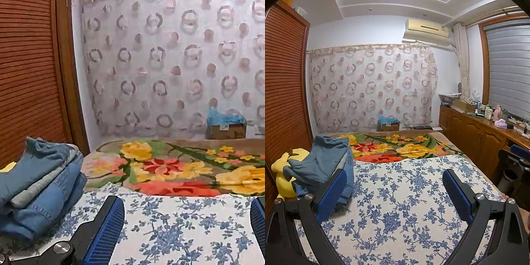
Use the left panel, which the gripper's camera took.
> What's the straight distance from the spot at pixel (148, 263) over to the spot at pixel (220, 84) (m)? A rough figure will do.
1.9 meters
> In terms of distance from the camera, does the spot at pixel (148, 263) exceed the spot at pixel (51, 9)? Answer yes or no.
No
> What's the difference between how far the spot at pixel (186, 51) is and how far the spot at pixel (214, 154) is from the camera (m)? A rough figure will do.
0.7 meters
